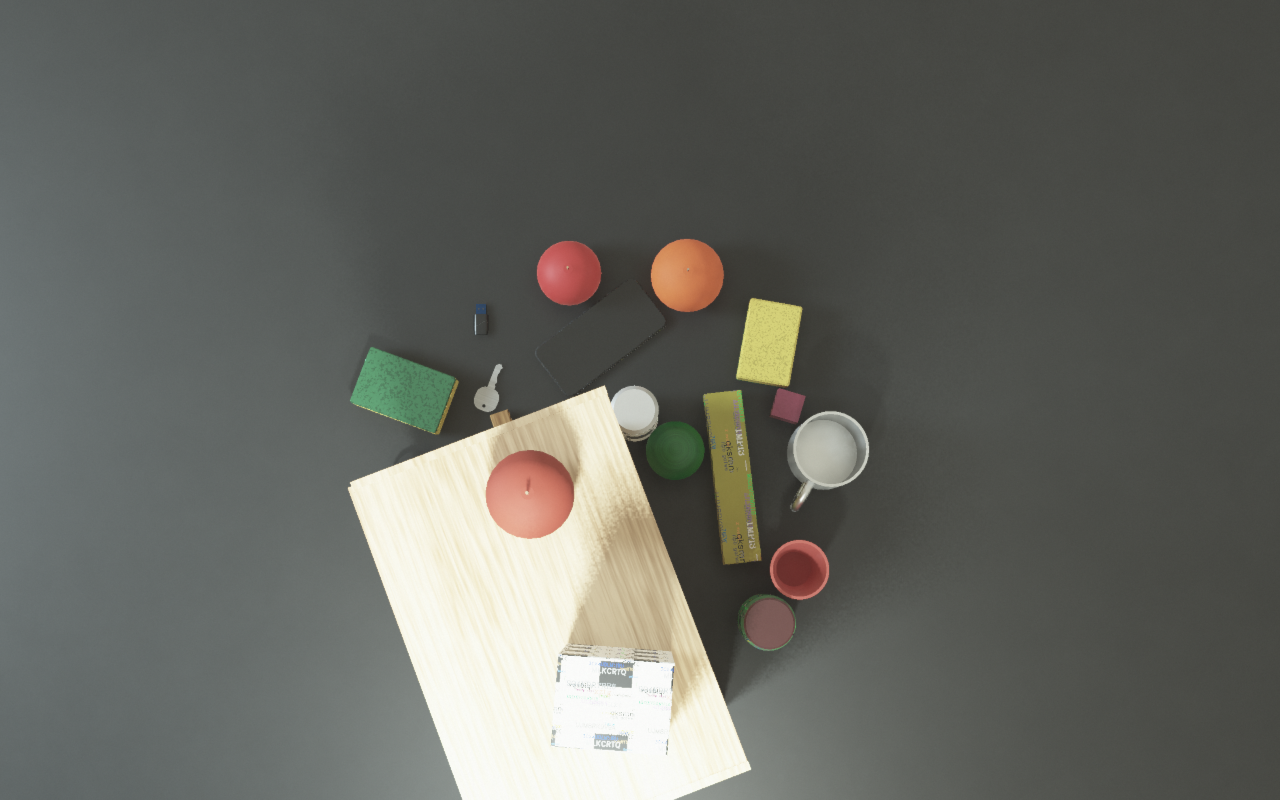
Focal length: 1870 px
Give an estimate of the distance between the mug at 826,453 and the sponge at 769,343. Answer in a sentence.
The 3D distance between the mug at 826,453 and the sponge at 769,343 comes to 0.5 ft.
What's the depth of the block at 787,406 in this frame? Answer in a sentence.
From the lens, the block at 787,406 is about 7.0 ft away.
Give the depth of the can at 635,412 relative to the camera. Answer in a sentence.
The z-distance from the camera to the can at 635,412 is 6.6 ft.
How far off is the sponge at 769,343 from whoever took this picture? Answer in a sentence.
Looking through the camera, the sponge at 769,343 is about 7.0 ft away.
